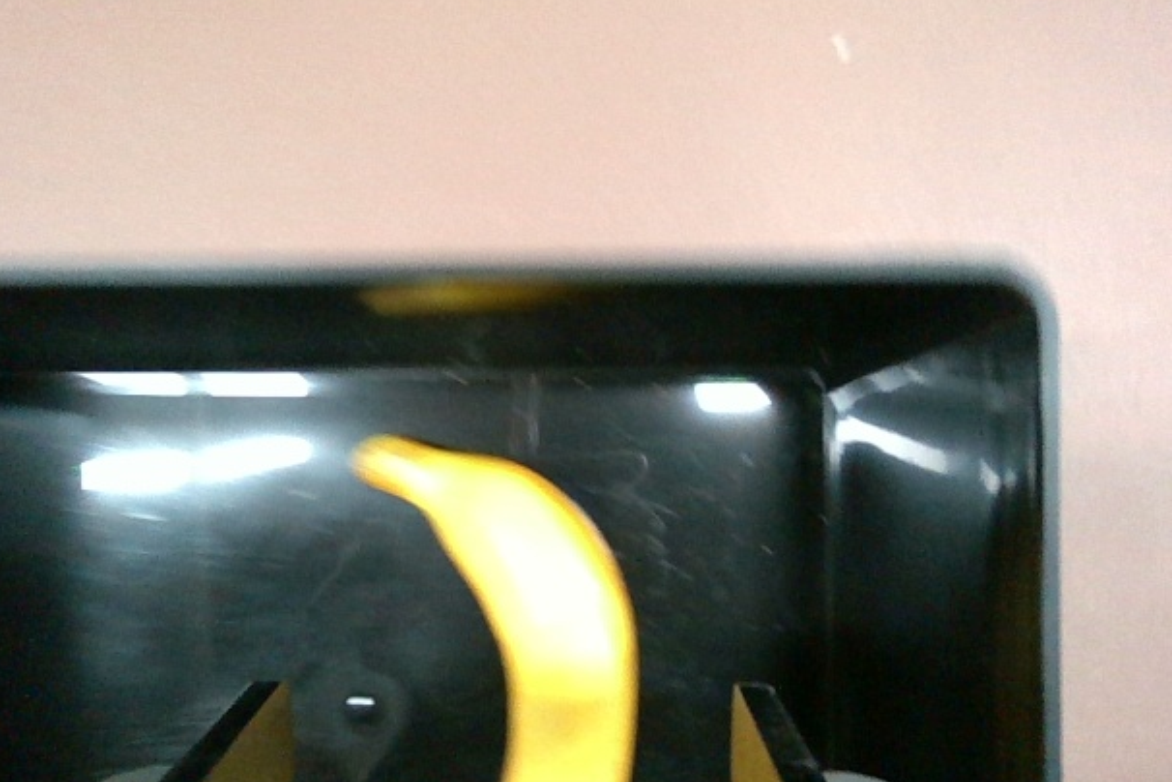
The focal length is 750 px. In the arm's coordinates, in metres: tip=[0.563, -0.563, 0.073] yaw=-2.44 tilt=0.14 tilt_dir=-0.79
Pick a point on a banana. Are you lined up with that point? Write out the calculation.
Banana: at (542, 573)
Going straight down, the gripper lands at: (522, 681)
Offset right in the picture ~ 0.005 m
Offset up in the picture ~ 0.028 m
Picture right, in the arm's axes = (cos(yaw), sin(yaw)) = (cos(-2.44), sin(-2.44)) = (-0.764, -0.645)
Picture up, in the arm's axes = (-sin(yaw), cos(yaw)) = (0.645, -0.764)
Move = offset right * picture right + offset up * picture up = 0.005 * (-0.764, -0.645) + 0.028 * (0.645, -0.764) = (0.014, -0.025) m
Target = tip + move = (0.563, -0.563) + (0.014, -0.025) = (0.577, -0.588) m
Length of the move = sqrt(0.014**2 + (-0.025)**2) = 0.029 m
Lined up (within 0.02 m)? 0.029 >= 0.02, so no
